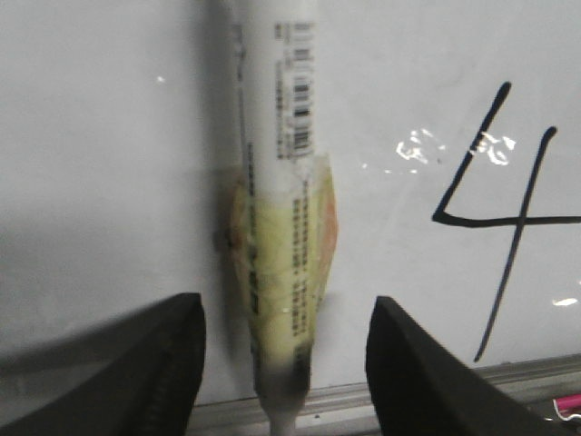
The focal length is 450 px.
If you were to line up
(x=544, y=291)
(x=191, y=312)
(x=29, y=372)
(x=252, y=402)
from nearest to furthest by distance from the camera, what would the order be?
(x=191, y=312)
(x=29, y=372)
(x=252, y=402)
(x=544, y=291)

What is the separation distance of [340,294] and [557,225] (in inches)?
3.53

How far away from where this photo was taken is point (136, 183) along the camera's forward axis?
0.364 ft

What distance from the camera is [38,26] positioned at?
0.093 meters

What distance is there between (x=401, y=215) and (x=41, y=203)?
10.1cm

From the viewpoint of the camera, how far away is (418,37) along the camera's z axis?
122mm

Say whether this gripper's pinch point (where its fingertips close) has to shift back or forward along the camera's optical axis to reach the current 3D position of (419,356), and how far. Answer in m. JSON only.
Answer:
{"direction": "back", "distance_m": 0.032}

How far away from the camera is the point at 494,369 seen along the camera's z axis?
18.7 cm

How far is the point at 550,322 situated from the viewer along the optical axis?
0.191 metres

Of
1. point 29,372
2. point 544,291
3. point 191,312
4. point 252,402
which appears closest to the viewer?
point 191,312

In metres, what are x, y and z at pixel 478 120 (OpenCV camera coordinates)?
(0.058, -0.025, 0.140)

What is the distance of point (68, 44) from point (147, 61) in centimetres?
1.6

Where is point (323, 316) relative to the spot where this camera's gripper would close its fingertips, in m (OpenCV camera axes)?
(0.011, 0.005, 0.032)

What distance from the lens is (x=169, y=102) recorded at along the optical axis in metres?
0.106

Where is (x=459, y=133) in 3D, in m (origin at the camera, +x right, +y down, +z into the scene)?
(0.052, -0.021, 0.139)

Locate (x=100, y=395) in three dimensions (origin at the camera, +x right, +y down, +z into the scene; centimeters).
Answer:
(-2.9, 3.0, 6.9)

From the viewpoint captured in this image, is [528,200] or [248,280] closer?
[248,280]

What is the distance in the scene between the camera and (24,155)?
101mm

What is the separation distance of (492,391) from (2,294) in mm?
111

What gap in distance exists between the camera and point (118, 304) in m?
0.122

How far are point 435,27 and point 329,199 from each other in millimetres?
55

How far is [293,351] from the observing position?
11.2cm

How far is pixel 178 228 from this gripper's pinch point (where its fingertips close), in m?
0.039

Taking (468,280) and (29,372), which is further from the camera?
(468,280)

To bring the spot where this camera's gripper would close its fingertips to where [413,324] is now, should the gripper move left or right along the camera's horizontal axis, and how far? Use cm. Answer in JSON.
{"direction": "right", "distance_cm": 2.7}

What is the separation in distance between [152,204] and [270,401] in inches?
2.35
